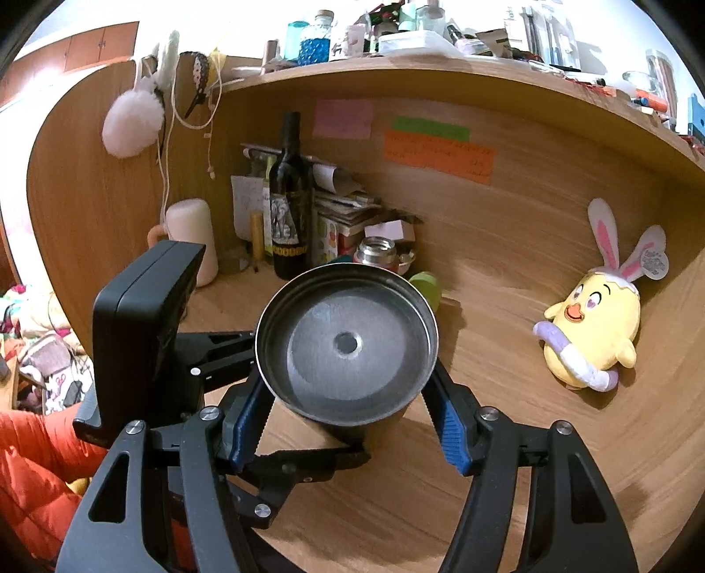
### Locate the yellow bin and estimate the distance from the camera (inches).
Yellow bin not found.

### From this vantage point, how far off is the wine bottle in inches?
16.3

